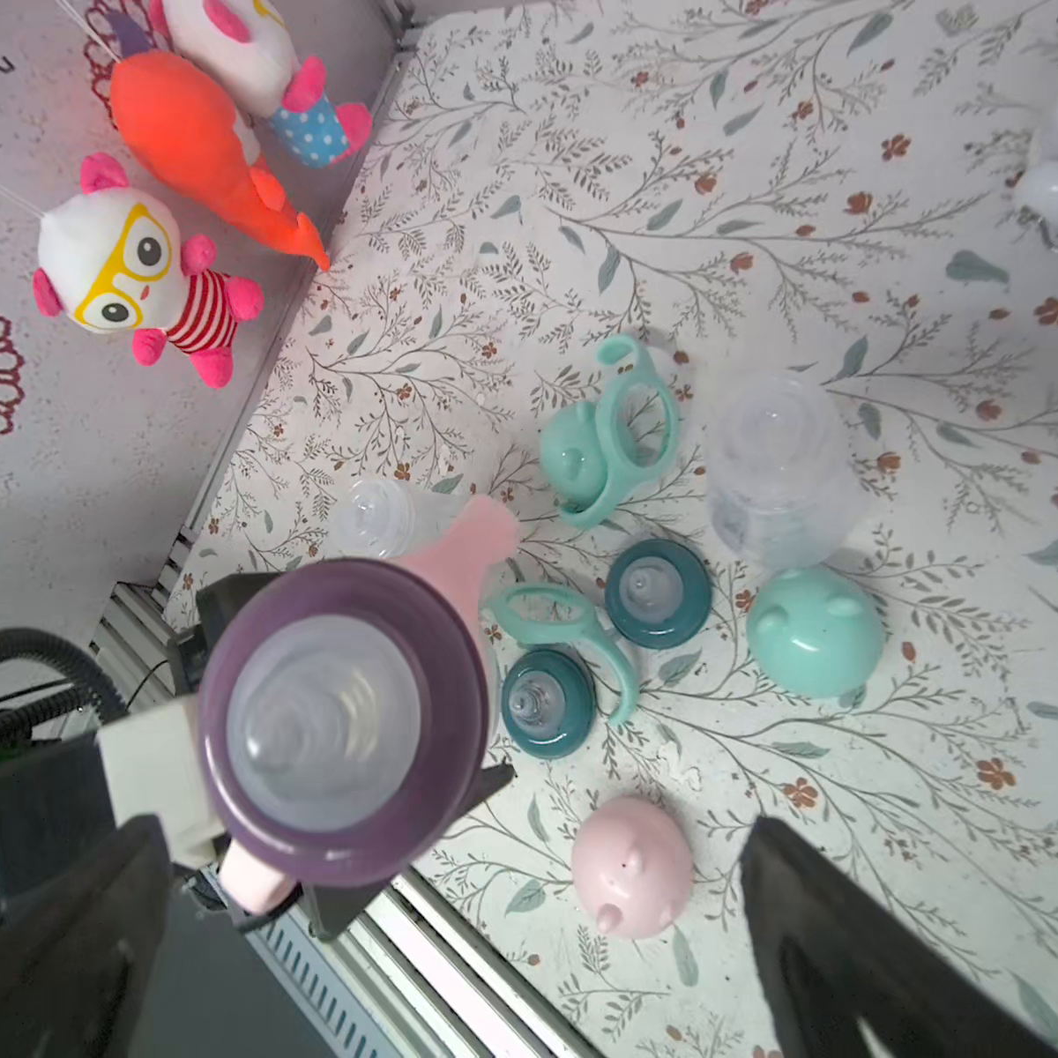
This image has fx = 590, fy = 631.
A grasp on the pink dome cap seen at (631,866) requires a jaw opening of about 7.1cm.
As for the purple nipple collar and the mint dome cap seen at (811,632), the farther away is the mint dome cap.
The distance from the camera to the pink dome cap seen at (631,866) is 32.2cm.
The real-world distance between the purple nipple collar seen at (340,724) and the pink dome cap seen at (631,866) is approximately 27.8cm.
